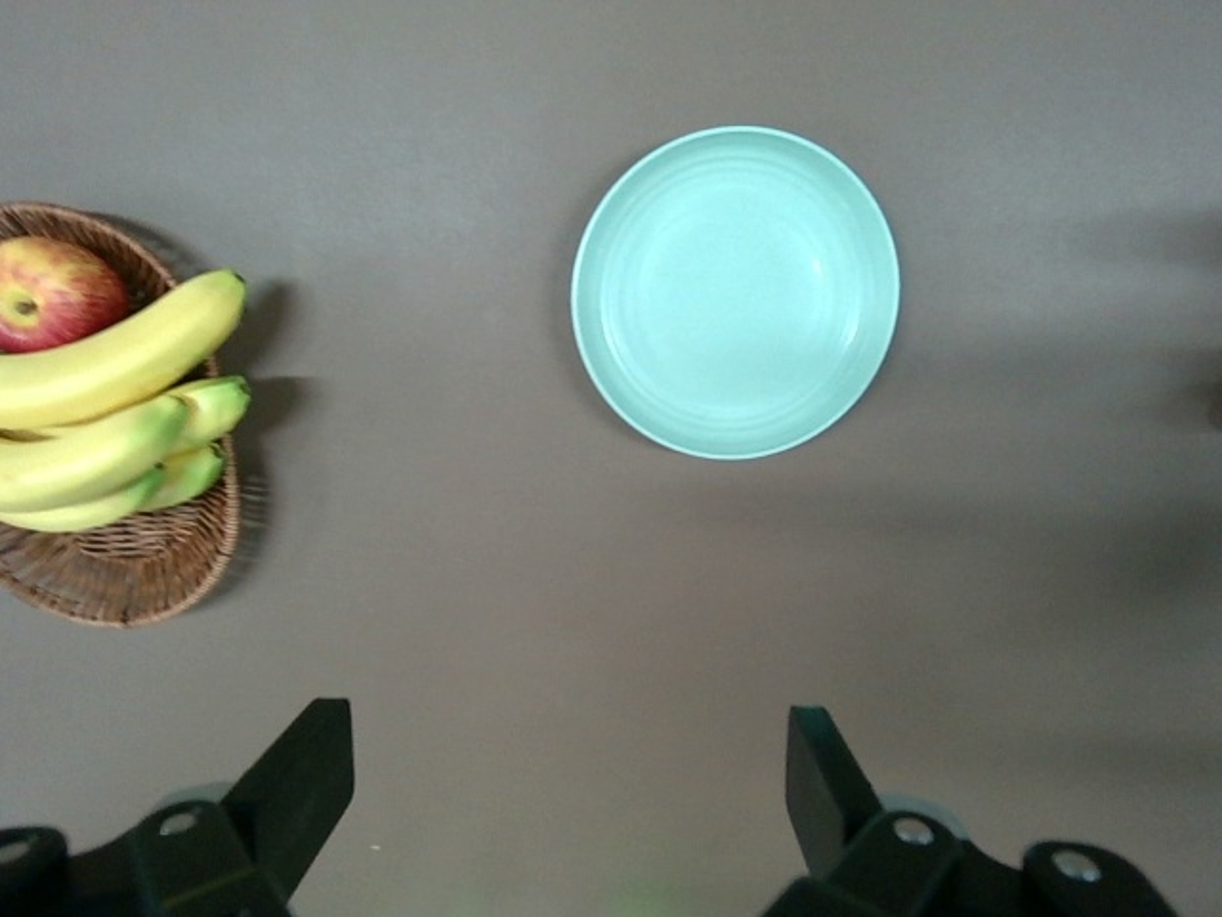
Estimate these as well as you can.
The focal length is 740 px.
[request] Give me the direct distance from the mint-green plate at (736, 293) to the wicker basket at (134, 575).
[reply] roughly 0.46 m
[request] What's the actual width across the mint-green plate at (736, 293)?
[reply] roughly 0.20 m
